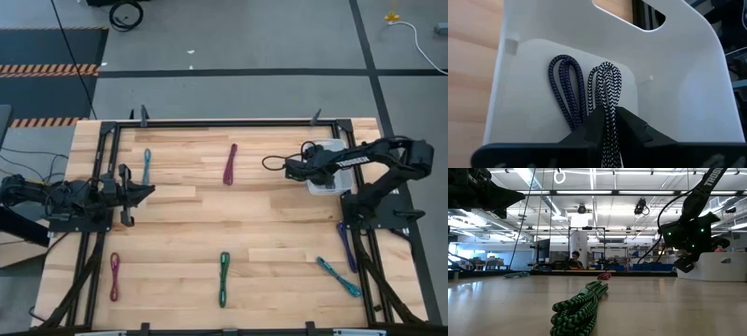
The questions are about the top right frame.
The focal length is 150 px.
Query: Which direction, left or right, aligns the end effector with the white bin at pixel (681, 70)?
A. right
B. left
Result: A. right
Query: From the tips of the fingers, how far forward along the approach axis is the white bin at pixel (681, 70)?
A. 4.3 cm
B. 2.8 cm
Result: B. 2.8 cm
